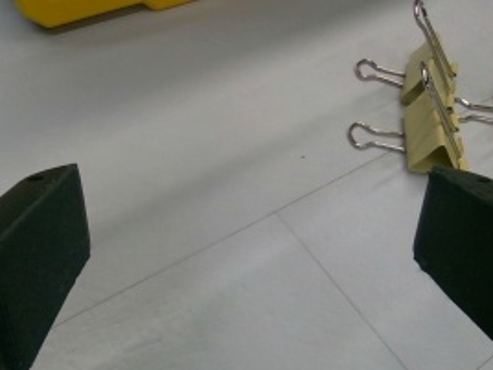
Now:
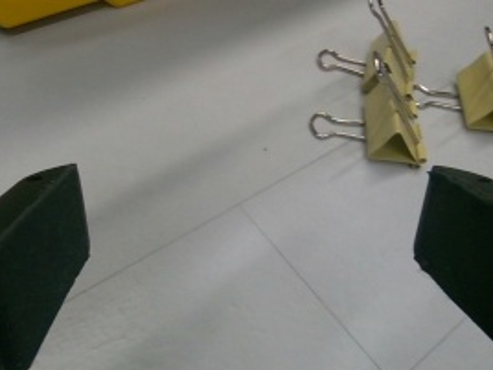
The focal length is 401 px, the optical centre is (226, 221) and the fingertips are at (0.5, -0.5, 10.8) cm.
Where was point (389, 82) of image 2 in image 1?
[434, 93]
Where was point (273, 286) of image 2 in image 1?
[311, 296]
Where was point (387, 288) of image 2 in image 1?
[428, 303]
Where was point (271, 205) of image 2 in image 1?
[309, 213]
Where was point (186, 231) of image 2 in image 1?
[223, 236]
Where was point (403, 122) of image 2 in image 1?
[447, 134]
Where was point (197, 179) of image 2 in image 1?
[234, 184]
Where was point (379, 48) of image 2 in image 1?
[423, 59]
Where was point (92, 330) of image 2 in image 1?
[128, 332]
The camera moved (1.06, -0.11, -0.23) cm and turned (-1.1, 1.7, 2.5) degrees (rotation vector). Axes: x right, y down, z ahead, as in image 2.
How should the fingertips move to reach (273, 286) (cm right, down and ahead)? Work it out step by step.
In image 1: (311, 296)
Lens distortion: small
Without the rotation = (311, 296) rotated by (1.1, -1.7, -2.5) degrees = (301, 284)
Disparity in x = 301 - 273 = 28 px
Pixels from centre = 301 - 226 = 75 px
Depth = (focal length * move right - pixels from centre * move ahead) / disparity = (401 * 1.06 - 75 * (-0.23)) / 28 = (425.06 - (-17.25)) / 28 = 442.31 / 28 = 15.8 cm
Right of the camera = (x - centre x) * depth / focal length = (273 - 226) * 15.8 / 401 = 1.9 cm
Down from the camera = (y - centre y) * depth / focal length = (286 - 221) * 15.8 / 401 = 2.6 cm
From the fingertips = (right, down, depth) - fingertips = (1.9, 2.6, 15.8) - (0.5, -0.5, 10.8) = (1.4, 3.1, 5.0) cm
Is that point where the fingertips would close? no
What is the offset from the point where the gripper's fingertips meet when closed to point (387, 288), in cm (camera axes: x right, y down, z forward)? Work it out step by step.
In image 1: (428, 303)
Lens distortion: small
Without the rotation = (428, 303) rotated by (1.1, -1.7, -2.5) degrees = (416, 285)
Disparity in x = 416 - 387 = 29 px
Pixels from centre = 416 - 226 = 190 px
Depth = (focal length * move right - pixels from centre * move ahead) / disparity = (401 * 1.06 - 190 * (-0.23)) / 29 = (425.06 - (-43.7)) / 29 = 468.76 / 29 = 16.2 cm
Right of the camera = (x - centre x) * depth / focal length = (387 - 226) * 16.2 / 401 = 6.5 cm
Down from the camera = (y - centre y) * depth / focal length = (288 - 221) * 16.2 / 401 = 2.7 cm
From the fingertips = (right, down, depth) - fingertips = (6.5, 2.7, 16.2) - (0.5, -0.5, 10.8) = (6.0, 3.2, 5.4) cm
Is that point where the fingertips would close? no
